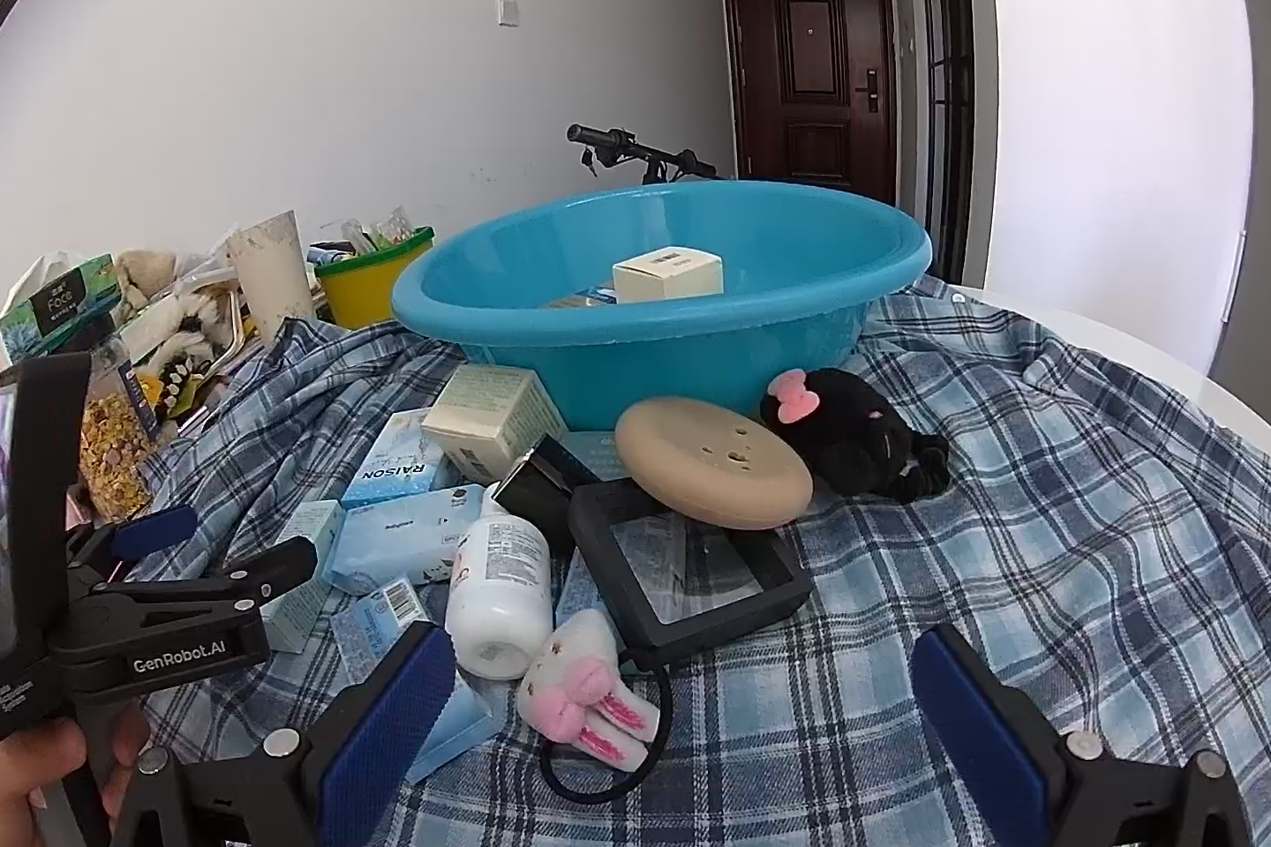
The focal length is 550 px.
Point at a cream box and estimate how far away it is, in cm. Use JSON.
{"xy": [669, 273], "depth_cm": 36.1}
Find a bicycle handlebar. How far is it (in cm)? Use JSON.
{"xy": [629, 146], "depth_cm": 93.6}
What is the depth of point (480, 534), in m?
0.197
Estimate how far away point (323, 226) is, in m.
0.722
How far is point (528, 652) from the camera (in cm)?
17.2
